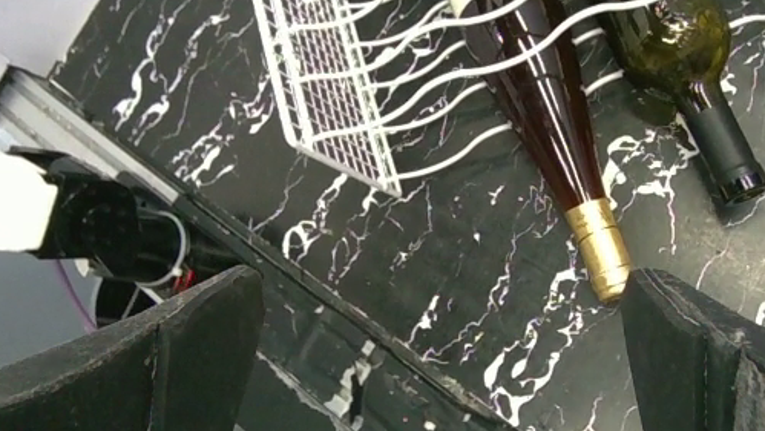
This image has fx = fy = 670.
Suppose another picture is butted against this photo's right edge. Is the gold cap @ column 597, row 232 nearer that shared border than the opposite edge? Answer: Yes
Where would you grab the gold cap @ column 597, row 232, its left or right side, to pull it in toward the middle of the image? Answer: Left
